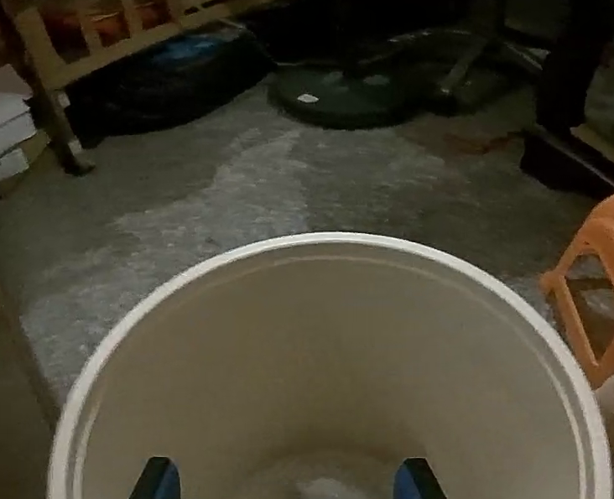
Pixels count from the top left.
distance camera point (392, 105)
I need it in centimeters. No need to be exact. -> It's 101cm away.
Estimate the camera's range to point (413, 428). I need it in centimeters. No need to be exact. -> Roughly 38cm from the viewpoint.
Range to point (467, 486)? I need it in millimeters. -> Point (467, 486) sits about 346mm away.
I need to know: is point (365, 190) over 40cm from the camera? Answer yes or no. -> Yes.
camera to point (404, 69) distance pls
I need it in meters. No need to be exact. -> Maybe 1.12m.
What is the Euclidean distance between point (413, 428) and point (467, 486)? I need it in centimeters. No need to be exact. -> I'd say 6cm.
